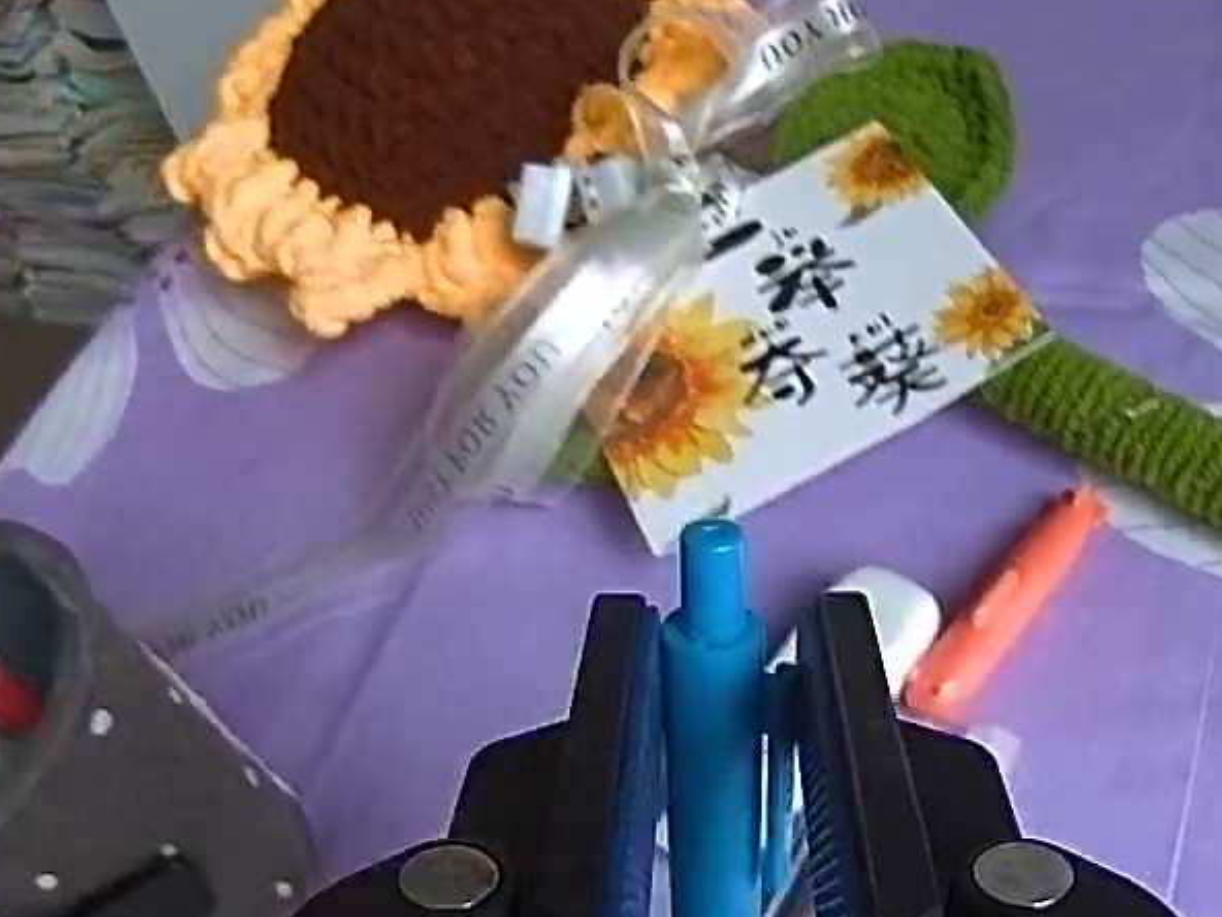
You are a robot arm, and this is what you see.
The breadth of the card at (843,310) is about 10.2 cm.
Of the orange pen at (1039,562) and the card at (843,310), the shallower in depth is the orange pen.
